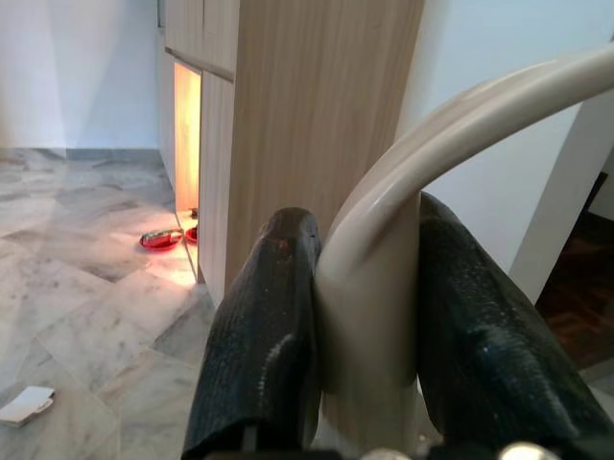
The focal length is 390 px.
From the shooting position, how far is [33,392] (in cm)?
93.8

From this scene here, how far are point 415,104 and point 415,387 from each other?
990 mm

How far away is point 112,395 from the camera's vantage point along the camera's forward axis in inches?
38.31

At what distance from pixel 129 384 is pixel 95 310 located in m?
0.346

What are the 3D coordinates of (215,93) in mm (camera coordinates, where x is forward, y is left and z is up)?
(1010, 235, 348)

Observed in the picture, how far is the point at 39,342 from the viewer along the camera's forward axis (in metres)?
1.098

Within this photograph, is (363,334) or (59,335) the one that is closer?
(363,334)

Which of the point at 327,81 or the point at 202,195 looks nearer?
the point at 327,81

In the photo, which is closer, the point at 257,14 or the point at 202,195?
the point at 257,14

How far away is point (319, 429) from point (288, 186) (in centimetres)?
91.0

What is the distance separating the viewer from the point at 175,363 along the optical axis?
1090mm

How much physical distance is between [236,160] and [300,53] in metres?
0.277

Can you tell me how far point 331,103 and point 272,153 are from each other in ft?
0.602

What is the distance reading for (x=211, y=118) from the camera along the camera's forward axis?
1060 mm

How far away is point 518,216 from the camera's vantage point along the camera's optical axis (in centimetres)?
77.9

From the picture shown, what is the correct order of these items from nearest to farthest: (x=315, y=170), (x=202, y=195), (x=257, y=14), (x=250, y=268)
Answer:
(x=250, y=268), (x=257, y=14), (x=315, y=170), (x=202, y=195)

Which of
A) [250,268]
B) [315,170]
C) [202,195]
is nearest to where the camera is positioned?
[250,268]

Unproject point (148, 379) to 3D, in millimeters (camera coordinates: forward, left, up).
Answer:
(1031, 417, -402)

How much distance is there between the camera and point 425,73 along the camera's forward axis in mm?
940

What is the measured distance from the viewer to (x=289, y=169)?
95.8cm

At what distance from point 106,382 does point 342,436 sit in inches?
44.06

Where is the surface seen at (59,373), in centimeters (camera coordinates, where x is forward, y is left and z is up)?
(101.3, 63.9, -37.9)

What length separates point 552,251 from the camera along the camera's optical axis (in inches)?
32.32
